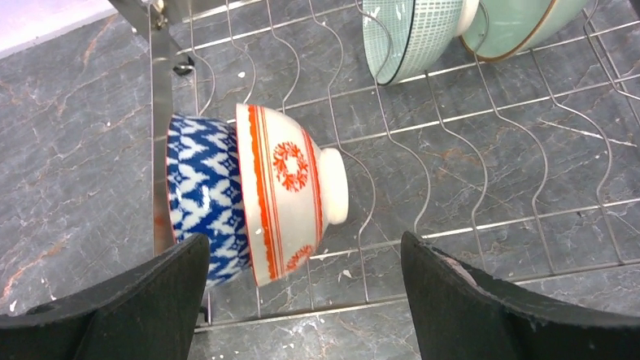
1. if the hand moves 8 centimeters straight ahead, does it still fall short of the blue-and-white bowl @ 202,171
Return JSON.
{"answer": false}
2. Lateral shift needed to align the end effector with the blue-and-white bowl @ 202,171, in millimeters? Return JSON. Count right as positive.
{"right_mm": -50}
